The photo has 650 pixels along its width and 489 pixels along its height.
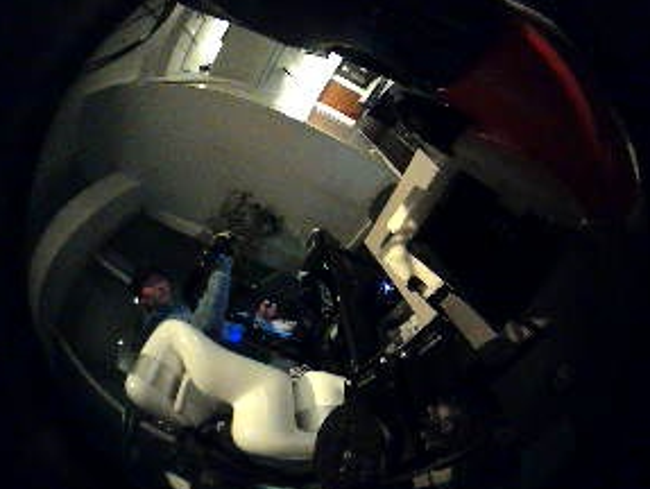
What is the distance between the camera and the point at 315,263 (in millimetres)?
899

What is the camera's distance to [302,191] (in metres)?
1.883

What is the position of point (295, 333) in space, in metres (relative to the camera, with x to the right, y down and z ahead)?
(-0.162, 0.474, 0.846)

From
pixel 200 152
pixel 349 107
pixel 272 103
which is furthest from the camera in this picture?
pixel 349 107

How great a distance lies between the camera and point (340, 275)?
31.48 inches

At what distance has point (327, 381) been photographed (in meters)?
0.272

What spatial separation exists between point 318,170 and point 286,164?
1.114ft

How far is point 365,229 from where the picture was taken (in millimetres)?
2167

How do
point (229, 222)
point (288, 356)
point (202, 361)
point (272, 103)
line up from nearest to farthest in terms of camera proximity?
point (202, 361)
point (288, 356)
point (229, 222)
point (272, 103)

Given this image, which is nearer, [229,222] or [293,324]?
[293,324]

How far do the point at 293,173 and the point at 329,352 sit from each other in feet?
5.529

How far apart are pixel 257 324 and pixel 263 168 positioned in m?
1.595

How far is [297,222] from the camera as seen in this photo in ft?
7.087

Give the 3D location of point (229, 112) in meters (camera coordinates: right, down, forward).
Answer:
(-0.969, -1.307, 1.307)

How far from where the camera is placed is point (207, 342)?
0.707ft

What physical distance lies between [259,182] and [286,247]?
0.960 m

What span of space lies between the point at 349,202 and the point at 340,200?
0.109m

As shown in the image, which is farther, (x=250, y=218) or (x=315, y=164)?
(x=250, y=218)

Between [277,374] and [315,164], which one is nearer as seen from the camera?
[277,374]

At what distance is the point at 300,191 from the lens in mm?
1885

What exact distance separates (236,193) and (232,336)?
1.697m

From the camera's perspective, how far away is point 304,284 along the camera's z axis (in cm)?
120.1

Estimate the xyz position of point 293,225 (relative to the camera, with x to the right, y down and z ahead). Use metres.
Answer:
(-0.407, -0.246, 2.182)
